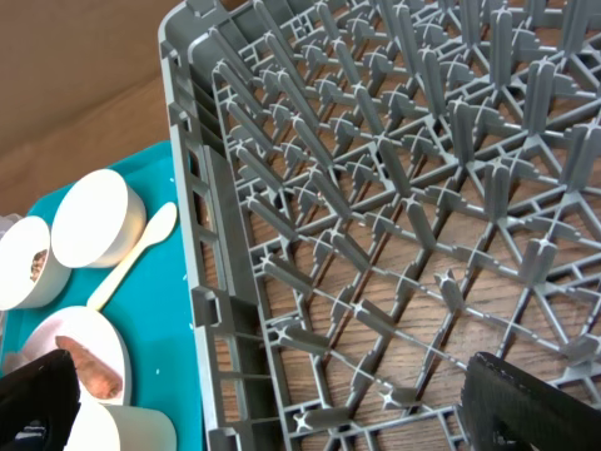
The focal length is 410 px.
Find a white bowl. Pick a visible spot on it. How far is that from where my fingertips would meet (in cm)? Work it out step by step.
Where the fingertips would meet: pixel (268, 372), depth ≈ 9.5 cm
White bowl: pixel (99, 221), depth ≈ 46.2 cm
Ahead = object depth - fingertip depth = 46.2 - 9.5 = 36.7 cm
Right of the fingertips ≈ -19.3 cm
Down from the fingertips ≈ -3.7 cm
Total distance = √(ahead² + right² + down²) = √(36.7² + (-19.3)² + (-3.7)²) = 41.6 cm
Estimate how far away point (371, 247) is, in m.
0.332
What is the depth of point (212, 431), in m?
0.251
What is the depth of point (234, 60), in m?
0.454
